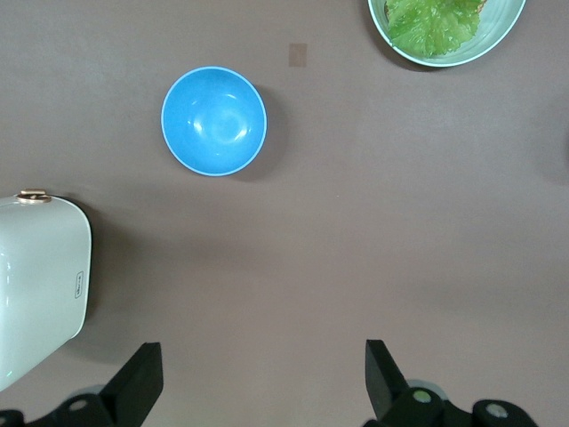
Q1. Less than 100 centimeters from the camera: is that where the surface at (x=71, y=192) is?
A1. yes

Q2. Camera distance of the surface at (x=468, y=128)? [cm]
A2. 47.7 centimeters

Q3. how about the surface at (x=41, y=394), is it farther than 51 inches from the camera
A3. no

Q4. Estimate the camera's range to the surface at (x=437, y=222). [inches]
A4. 19.9 inches

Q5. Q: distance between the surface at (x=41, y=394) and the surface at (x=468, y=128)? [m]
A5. 0.812 meters

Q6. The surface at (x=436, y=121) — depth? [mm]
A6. 476 millimeters

